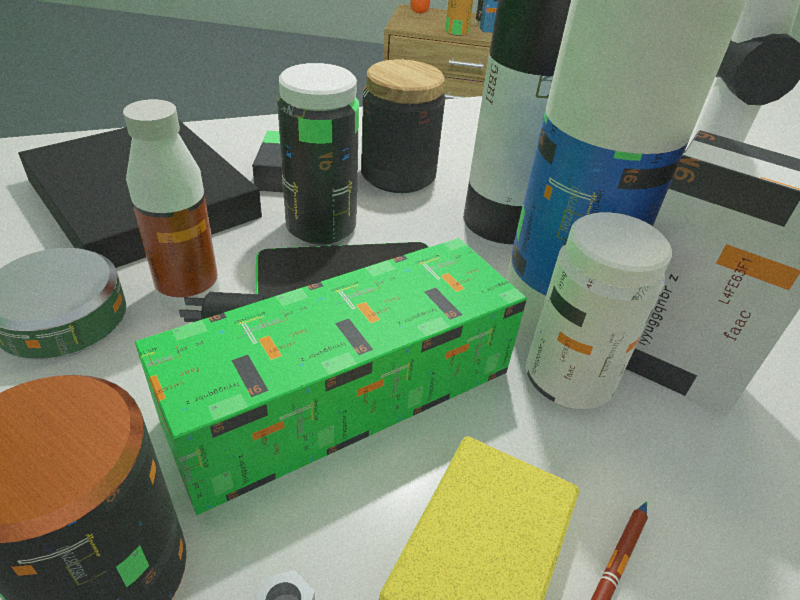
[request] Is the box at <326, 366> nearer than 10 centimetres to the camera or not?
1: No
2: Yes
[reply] 1
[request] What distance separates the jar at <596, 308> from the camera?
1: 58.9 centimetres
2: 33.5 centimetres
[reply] 2
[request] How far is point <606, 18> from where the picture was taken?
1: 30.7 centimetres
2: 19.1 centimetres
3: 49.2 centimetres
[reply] 1
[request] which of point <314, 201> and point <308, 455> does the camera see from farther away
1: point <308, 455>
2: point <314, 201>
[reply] 2
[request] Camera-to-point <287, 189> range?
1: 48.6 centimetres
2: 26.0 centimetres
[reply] 1
